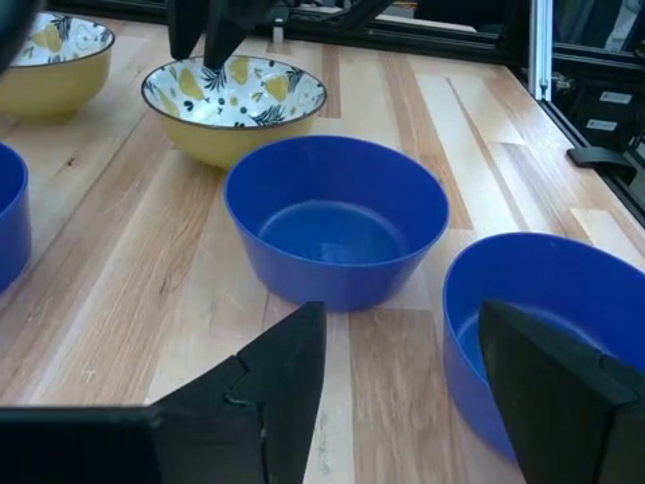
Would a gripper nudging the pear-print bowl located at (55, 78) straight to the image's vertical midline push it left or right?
Right.
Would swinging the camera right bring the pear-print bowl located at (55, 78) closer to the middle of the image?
No.
